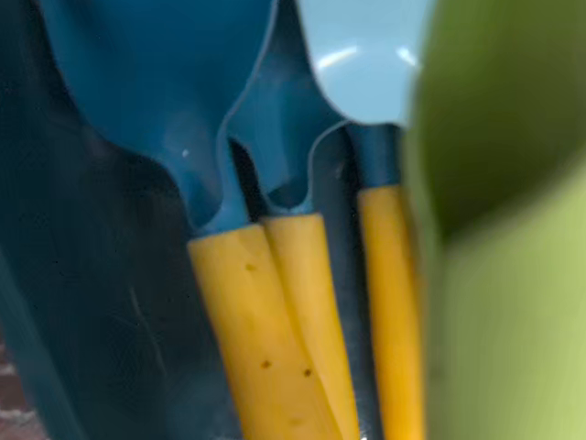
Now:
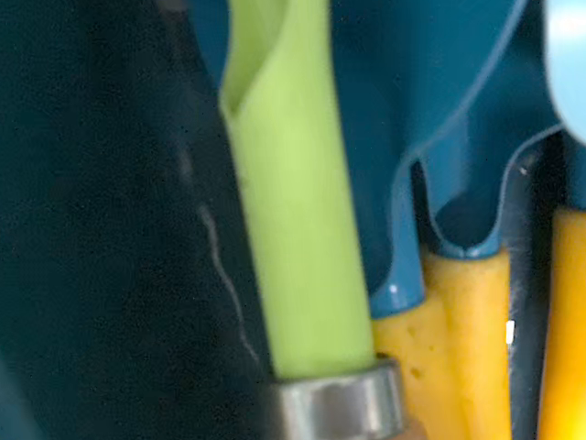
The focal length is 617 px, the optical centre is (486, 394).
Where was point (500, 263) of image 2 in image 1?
[315, 218]
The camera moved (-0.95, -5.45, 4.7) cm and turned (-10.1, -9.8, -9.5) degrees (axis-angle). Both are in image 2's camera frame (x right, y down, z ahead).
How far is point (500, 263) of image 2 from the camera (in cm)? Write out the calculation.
Match in image 1: (315, 218)
Lens distortion: small, but non-square pixels can throw off triangulation
Depth: about 11.1 cm
